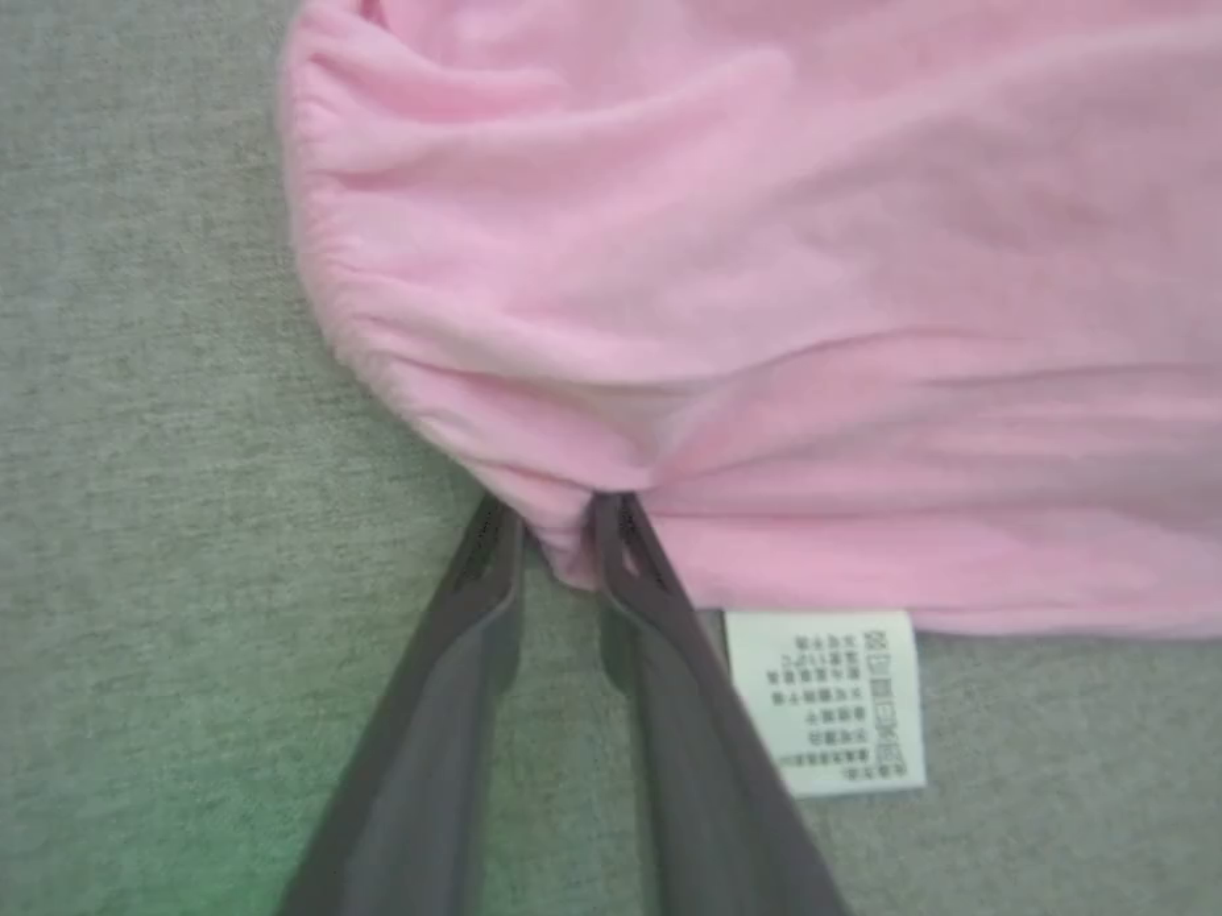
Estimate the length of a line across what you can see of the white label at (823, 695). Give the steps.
Physical size ≈ 2.6 cm
Endpoints: (818, 614), (830, 796)
Apparent size = √((830 - 818)² + (796 - 614)²) = 182 px
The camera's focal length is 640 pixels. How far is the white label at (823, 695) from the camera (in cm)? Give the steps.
Depth = focal length · physical size / apparent size = 640 · 2.6 / 182 = 9.1 cm
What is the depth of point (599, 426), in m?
0.094
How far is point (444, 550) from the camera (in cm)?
9.5
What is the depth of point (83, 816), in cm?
8.3
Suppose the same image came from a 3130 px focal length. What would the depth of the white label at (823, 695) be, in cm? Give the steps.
Depth = focal length · physical size / apparent size = 3130 · 2.6 / 182 = 44.7 cm
